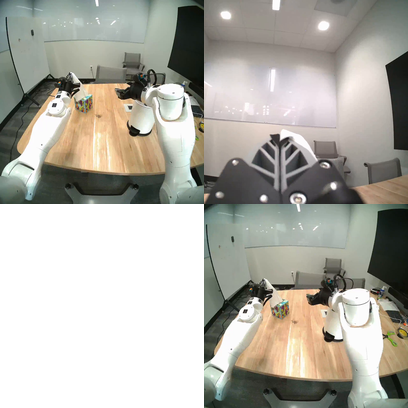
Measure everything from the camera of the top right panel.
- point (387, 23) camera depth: 1.6 m
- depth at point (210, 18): 1.8 m
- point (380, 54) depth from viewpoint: 1.7 m
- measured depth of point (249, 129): 2.2 m
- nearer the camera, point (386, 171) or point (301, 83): point (386, 171)
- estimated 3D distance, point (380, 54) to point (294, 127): 1.8 m
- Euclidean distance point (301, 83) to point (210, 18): 2.2 m
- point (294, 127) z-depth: 2.4 m
